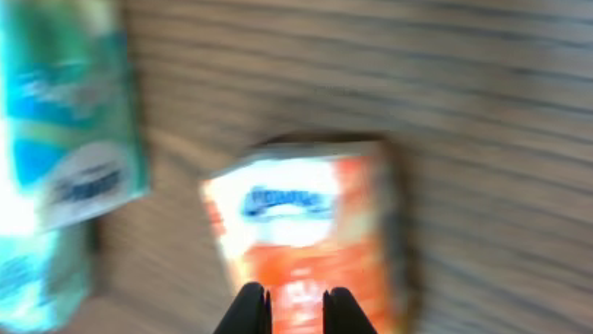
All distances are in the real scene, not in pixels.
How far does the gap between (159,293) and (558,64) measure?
165 millimetres

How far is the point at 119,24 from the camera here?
17.3cm

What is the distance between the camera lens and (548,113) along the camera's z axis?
130 mm

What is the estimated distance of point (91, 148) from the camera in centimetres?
15.5

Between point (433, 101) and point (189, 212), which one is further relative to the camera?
point (189, 212)

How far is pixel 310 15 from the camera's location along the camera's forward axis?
14.8 centimetres

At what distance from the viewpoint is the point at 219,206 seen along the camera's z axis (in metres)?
0.14

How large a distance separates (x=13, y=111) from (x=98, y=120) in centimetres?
2.7

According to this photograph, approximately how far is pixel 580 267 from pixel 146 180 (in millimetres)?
150

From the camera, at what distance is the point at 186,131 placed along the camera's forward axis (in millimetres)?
174

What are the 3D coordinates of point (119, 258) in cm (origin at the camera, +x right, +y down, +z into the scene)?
(-7.3, 3.8, 20.0)

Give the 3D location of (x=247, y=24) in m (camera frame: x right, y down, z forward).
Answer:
(-0.016, -0.048, 0.156)

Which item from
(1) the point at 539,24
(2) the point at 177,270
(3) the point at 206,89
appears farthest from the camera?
(2) the point at 177,270

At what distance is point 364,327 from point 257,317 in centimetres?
1.8

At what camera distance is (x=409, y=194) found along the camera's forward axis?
0.491ft

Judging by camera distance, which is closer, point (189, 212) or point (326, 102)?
point (326, 102)

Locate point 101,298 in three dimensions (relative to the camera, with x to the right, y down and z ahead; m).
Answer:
(-0.083, 0.056, 0.209)

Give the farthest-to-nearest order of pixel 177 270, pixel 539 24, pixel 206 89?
pixel 177 270 > pixel 206 89 > pixel 539 24

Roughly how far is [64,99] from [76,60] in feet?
0.05

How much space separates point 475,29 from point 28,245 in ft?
0.56

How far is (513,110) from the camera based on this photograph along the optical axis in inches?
5.23

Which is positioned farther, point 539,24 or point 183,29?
point 183,29

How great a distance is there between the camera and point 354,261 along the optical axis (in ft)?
0.44
